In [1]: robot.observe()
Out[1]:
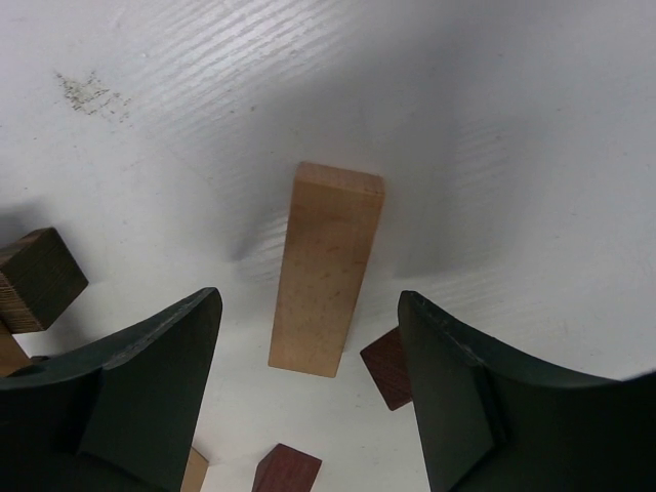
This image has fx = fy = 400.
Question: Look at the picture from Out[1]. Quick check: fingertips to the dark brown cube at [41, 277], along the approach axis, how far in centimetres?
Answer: 0.6

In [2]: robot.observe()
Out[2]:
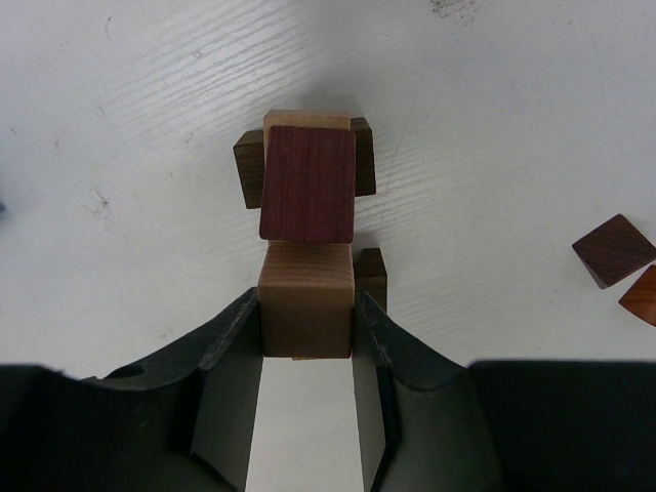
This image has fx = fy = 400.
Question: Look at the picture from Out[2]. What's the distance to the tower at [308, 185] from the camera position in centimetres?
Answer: 13.0

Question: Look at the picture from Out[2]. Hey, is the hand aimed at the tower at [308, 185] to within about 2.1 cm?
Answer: no

